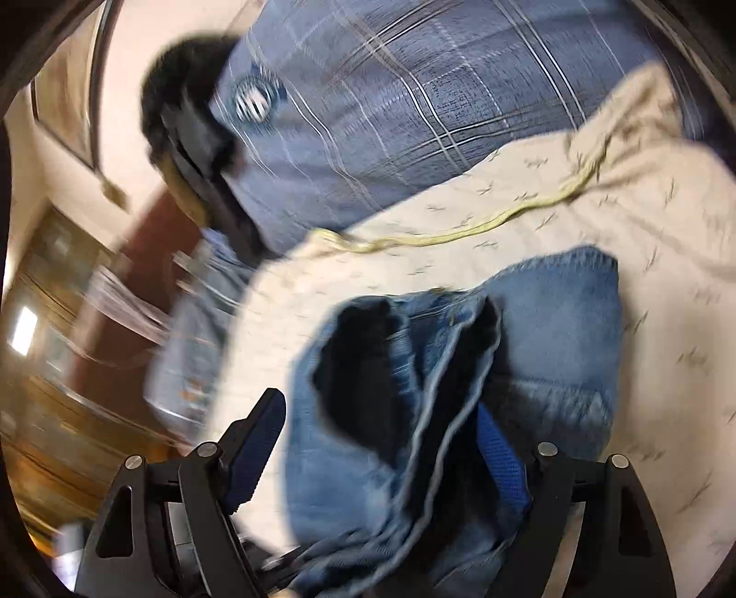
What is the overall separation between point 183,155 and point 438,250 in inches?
25.03

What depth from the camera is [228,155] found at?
450 millimetres

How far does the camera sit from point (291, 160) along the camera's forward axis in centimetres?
40.3

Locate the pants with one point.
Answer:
(528,349)

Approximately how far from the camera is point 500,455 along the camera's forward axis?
0.081 metres

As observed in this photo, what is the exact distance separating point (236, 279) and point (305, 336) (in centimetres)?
42.7

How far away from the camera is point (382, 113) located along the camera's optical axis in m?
0.284

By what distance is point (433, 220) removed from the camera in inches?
12.45

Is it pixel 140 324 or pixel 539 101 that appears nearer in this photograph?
pixel 539 101

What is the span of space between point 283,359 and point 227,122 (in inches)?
17.97

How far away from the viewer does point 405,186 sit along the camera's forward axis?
34.2 cm

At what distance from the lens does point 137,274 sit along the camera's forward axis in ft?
2.570

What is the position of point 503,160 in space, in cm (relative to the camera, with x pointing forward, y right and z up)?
(24.4, 13.8, 16.1)

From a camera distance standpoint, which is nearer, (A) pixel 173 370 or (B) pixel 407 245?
(B) pixel 407 245

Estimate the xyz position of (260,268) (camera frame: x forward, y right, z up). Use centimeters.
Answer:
(64.1, -27.1, 10.8)

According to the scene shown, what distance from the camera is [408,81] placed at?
0.778ft

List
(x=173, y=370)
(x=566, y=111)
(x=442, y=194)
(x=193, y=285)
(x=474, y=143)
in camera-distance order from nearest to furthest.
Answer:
(x=566, y=111), (x=474, y=143), (x=442, y=194), (x=173, y=370), (x=193, y=285)

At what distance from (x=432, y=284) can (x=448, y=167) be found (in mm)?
147
